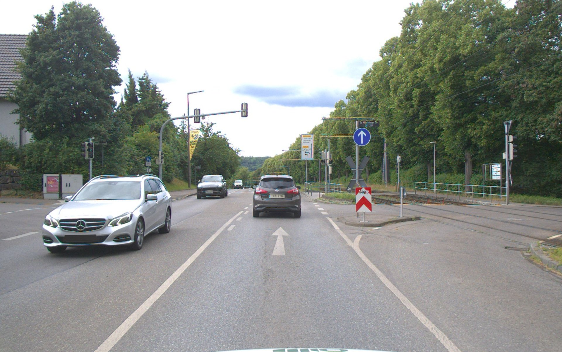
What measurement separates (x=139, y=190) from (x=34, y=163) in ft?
65.9

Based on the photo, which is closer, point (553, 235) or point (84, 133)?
point (553, 235)

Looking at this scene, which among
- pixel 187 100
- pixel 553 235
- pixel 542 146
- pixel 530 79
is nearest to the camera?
pixel 553 235

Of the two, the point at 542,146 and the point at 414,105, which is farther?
the point at 414,105

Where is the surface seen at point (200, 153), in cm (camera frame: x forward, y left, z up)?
(7062, 1277, 281)

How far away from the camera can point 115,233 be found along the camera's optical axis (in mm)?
9612

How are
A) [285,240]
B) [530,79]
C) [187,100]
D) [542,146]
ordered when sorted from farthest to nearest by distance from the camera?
[187,100] → [542,146] → [530,79] → [285,240]

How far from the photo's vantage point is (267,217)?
16988 mm

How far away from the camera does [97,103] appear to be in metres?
29.5

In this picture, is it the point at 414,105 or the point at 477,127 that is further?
the point at 414,105

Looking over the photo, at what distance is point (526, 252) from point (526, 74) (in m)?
21.4

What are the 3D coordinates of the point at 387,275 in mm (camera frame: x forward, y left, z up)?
(7396, -1600, -1522)

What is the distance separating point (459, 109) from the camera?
115ft

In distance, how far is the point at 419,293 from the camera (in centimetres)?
627

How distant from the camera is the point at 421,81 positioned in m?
41.2

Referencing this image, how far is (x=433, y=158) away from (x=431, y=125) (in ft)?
10.5

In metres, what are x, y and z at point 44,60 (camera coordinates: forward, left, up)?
(27.77, 14.20, 6.29)

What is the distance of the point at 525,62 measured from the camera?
29.7 metres

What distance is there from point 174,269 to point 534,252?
7537 mm

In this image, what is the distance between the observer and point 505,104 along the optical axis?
1294 inches

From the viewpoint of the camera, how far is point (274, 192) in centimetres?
1643

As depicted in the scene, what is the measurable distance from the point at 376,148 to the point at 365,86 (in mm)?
7399

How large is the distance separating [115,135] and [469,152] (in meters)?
24.9
